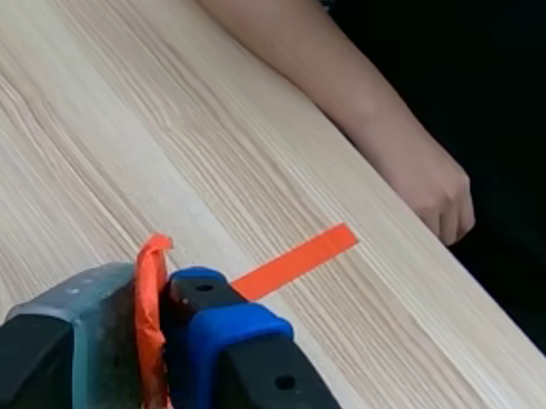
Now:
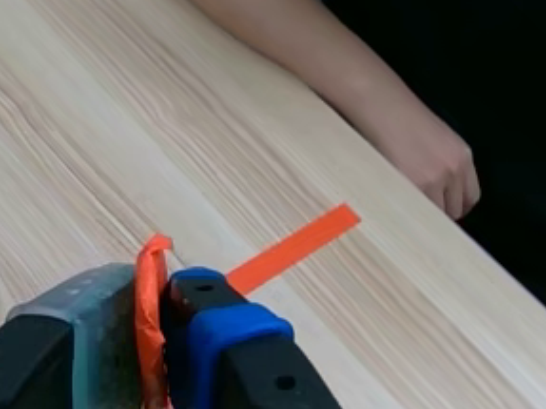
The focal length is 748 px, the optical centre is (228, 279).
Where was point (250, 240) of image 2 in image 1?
[248, 253]
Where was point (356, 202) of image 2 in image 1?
[355, 222]
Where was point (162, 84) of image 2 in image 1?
[170, 89]
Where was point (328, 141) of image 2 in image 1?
[330, 160]
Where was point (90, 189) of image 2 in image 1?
[93, 190]
